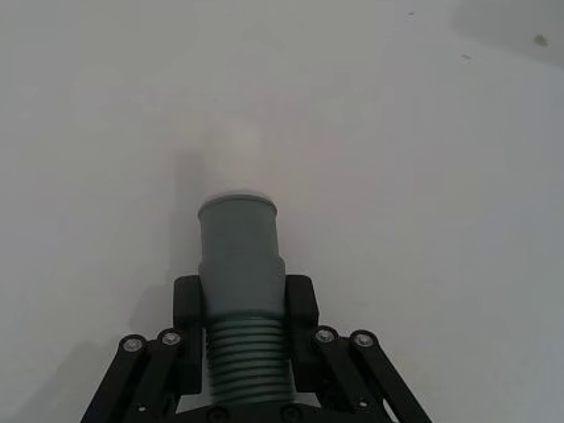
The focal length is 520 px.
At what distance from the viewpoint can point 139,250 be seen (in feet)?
0.519

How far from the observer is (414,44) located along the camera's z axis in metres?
0.199

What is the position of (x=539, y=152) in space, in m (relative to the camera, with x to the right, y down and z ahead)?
(0.085, -0.019, 0.183)

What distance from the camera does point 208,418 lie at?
10.4cm

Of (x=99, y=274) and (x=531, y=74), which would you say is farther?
(x=531, y=74)

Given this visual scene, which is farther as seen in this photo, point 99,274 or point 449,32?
point 449,32

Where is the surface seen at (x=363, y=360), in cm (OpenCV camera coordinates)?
(2.1, 3.8, 13.6)

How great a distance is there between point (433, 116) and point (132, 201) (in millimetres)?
106

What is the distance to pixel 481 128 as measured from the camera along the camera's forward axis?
18.5 cm

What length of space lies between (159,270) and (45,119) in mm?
68

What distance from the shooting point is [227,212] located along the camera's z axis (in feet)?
0.516

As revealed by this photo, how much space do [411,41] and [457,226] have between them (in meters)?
0.075

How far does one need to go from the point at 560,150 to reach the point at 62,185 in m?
0.166

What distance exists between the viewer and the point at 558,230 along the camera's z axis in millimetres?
170

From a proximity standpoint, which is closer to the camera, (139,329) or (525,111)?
(139,329)

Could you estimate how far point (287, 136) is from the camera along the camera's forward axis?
175mm

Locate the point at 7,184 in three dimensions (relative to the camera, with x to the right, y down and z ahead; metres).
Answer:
(-0.090, -0.009, 0.161)

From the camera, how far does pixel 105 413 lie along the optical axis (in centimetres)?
11.2

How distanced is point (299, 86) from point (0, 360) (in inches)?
5.10

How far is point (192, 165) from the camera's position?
172 millimetres

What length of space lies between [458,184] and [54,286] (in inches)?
5.15
